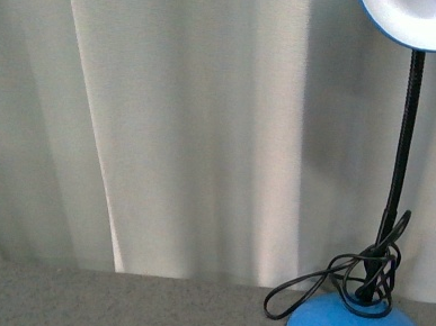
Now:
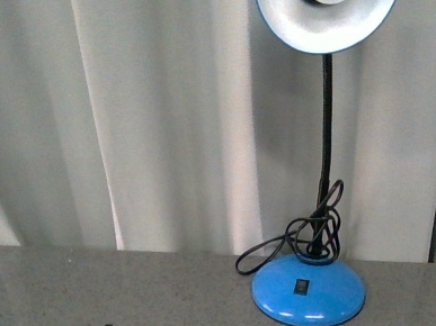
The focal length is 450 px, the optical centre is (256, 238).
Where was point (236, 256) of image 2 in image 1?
[262, 290]
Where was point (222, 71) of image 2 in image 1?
[265, 59]
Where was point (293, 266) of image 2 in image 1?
[339, 316]
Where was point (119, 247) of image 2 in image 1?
[118, 269]
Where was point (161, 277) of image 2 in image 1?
[170, 316]
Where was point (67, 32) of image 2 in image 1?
out of view
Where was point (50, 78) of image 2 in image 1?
[34, 54]
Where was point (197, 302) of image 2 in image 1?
out of view
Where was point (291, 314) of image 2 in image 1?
out of view
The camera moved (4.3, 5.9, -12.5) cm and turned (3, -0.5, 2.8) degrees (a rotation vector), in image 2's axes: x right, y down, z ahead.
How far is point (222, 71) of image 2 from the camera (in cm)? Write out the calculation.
Same point in image 1: (265, 59)
Lens distortion: small
With the camera's turn undone = (265, 59) rotated by (-3, 0.5, -2.8) degrees = (261, 85)
Parallax in x = 261 − 222 = 39 px
Pixels from centre = 261 − 256 = 5 px
Depth = (focal length × move right − pixels from centre × move ahead) ÷ parallax = (450 × 4.3 − 5 × (-12.5)) ÷ 39 = (1935 − (-62.5)) ÷ 39 = 1997.5 ÷ 39 = 51.2 cm
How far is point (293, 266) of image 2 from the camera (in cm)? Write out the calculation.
Same point in image 1: (339, 316)
Lens distortion: small
With the camera's turn undone = (339, 316) rotated by (-3, 0.5, -2.8) degrees = (348, 336)
Parallax in y = 336 − 266 = 70 px
Pixels from centre = 336 − 238 = 98 px
Depth = (focal length × move down − pixels from centre × move ahead) ÷ parallax = (450 × 5.9 − 98 × (-12.5)) ÷ 70 = (2655 − (-1225)) ÷ 70 = 3880 ÷ 70 = 55.4 cm
